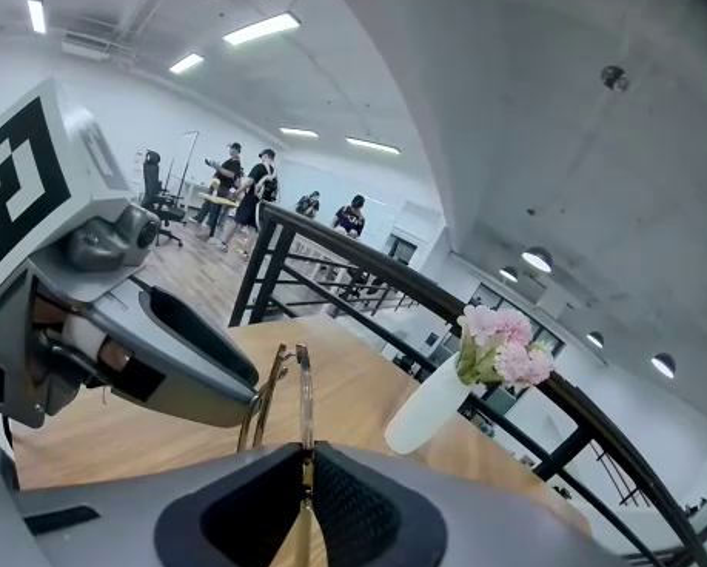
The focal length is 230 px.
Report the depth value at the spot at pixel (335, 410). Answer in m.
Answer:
0.373 metres
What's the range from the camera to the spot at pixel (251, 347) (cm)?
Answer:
42.2 centimetres
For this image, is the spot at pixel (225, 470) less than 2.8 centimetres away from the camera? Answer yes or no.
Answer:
no
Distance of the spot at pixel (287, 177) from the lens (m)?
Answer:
5.716 metres
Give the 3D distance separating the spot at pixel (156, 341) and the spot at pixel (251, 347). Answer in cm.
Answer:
38.2 centimetres
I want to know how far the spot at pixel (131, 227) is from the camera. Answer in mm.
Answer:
91 millimetres
